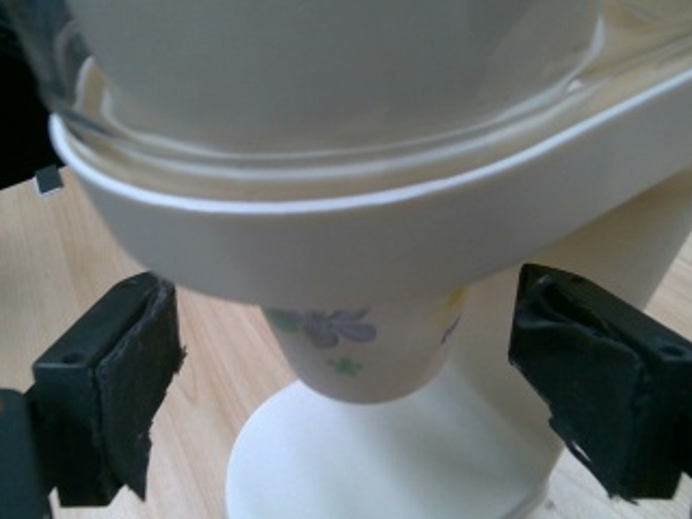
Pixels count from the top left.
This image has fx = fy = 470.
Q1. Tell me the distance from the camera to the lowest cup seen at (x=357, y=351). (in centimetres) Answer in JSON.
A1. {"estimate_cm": 10.7}

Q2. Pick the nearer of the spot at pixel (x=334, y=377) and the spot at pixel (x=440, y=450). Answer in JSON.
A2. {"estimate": "spot at pixel (x=334, y=377)"}

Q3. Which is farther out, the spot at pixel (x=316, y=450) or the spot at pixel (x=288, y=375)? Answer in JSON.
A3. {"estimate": "spot at pixel (x=288, y=375)"}

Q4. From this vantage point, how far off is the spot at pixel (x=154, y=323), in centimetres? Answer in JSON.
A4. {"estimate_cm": 7.9}

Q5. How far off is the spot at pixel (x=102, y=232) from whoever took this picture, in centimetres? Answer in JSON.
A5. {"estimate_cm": 34.9}

